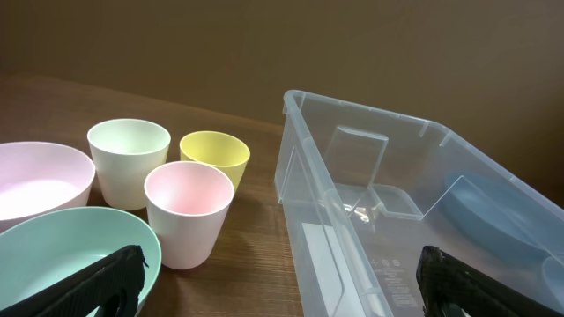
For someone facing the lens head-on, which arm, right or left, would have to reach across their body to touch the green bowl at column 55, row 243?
left

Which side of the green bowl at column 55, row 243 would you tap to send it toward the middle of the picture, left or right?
left

